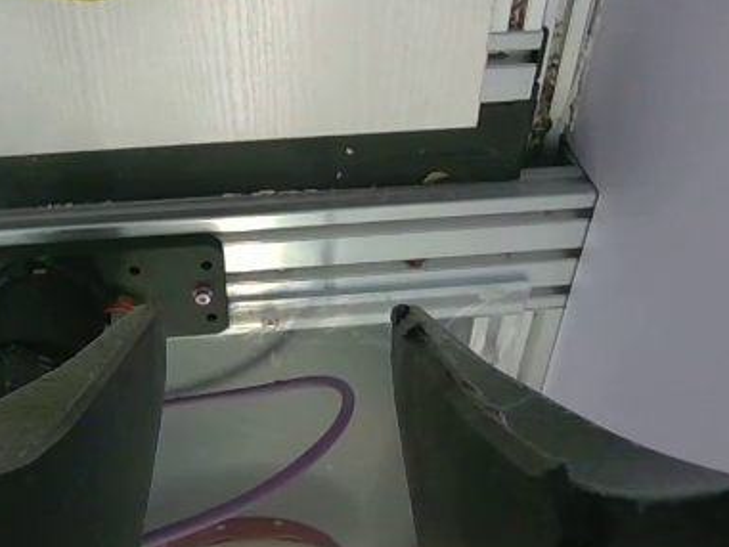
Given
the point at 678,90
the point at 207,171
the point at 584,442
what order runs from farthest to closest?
the point at 207,171
the point at 678,90
the point at 584,442

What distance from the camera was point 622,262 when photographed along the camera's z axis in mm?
430

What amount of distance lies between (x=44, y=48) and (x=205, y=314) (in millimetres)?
178

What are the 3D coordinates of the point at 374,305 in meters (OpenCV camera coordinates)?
(0.005, 0.019, 0.464)

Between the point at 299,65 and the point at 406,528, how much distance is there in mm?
418

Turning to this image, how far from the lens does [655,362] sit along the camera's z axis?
1.350 feet

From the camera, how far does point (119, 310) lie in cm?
41.2

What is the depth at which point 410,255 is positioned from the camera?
17.58 inches

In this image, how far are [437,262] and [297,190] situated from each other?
0.097 meters

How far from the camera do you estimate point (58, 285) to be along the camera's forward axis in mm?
375

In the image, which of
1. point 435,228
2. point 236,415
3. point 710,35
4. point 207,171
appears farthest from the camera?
point 236,415

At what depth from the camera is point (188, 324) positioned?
439 millimetres

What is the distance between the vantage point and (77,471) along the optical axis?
3.25 inches

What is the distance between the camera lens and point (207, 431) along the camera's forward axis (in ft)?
1.683

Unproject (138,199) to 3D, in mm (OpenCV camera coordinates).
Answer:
(-127, -41, 408)

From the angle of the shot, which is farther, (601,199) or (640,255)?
(601,199)

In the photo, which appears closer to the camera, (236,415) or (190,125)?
(190,125)

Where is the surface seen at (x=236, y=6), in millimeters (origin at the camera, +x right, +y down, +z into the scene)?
(-59, -122, 330)

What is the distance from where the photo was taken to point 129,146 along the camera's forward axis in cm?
36.6

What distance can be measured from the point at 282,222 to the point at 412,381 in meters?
0.296

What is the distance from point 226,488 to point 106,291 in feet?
0.706

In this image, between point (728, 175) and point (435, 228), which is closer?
point (728, 175)

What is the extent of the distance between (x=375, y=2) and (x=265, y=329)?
0.210 metres
